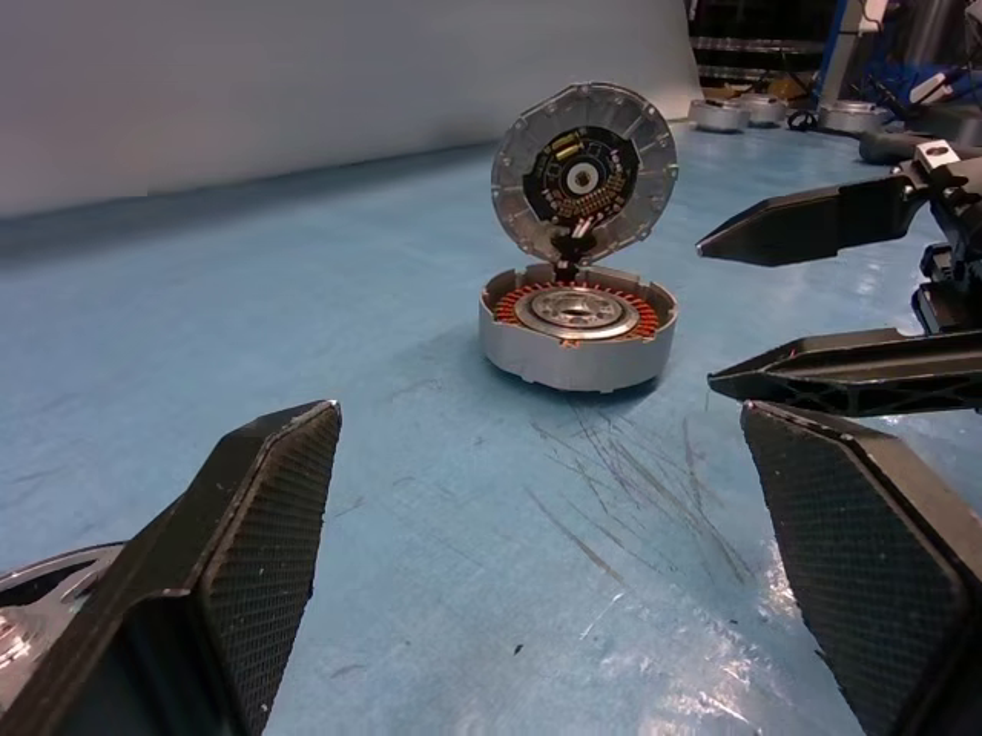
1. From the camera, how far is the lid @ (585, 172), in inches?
11.8in
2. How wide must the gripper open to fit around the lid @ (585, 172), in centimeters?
9.1cm
